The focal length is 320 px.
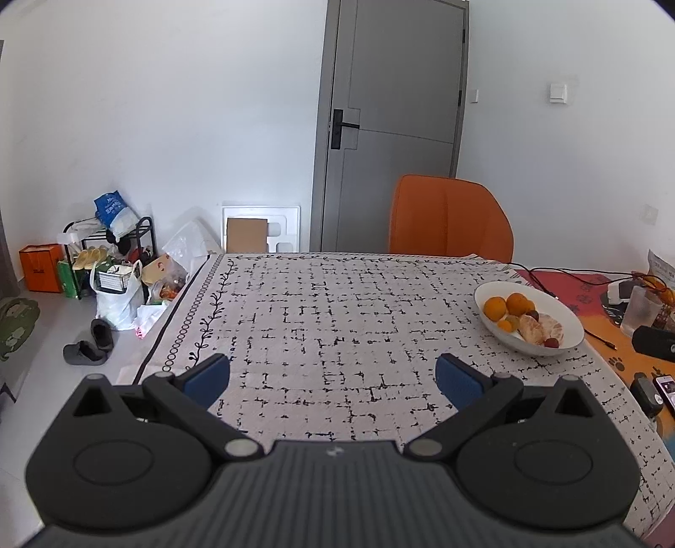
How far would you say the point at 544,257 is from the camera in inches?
44.00

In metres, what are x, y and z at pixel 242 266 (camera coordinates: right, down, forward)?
(-0.180, -0.031, 0.590)

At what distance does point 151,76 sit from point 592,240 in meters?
2.320

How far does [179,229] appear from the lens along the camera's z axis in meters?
1.774

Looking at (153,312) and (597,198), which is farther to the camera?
(153,312)

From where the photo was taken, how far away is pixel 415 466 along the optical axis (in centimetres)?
5.3

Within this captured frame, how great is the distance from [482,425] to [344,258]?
1.948 feet

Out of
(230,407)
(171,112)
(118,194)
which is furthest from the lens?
(118,194)

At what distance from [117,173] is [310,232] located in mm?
1325

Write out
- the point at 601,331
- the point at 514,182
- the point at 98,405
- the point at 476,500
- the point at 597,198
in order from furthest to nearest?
the point at 514,182 → the point at 597,198 → the point at 601,331 → the point at 98,405 → the point at 476,500

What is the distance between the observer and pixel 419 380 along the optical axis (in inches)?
13.79

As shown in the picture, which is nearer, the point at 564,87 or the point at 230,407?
the point at 230,407

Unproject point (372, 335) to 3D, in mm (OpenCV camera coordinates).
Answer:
(50, 72, 425)

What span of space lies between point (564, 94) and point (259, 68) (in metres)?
1.529

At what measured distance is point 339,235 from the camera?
1925mm

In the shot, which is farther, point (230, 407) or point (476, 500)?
point (230, 407)

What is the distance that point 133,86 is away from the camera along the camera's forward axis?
1321 millimetres

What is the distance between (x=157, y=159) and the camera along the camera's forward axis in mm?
1568

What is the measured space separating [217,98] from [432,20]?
1392 millimetres

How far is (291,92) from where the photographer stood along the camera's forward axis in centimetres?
152.2

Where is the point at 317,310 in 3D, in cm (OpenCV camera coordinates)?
(-2.7, 4.2, 46.4)

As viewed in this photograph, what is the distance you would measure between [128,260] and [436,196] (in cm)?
169.5

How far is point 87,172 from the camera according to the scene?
1.489 meters
